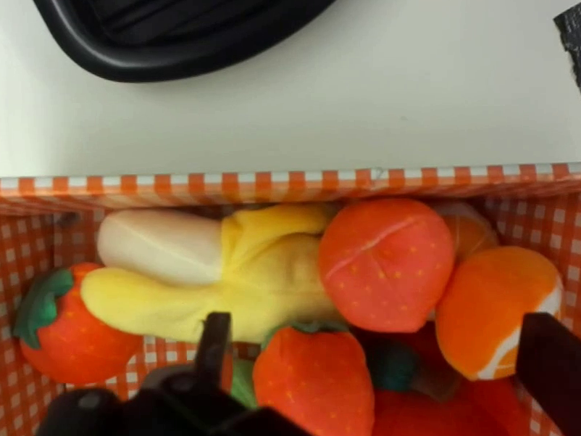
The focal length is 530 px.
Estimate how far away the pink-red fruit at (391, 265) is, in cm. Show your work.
Physical size ≈ 5.0 cm
Edge pixels: (318, 265), (453, 265)
Apparent size = 453 - 318 = 135 px
Distance = focal length · physical size / apparent size = 530 · 5.0 / 135 = 19.6 cm
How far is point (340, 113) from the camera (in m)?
0.265
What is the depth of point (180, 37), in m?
0.240
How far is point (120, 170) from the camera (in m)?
0.268
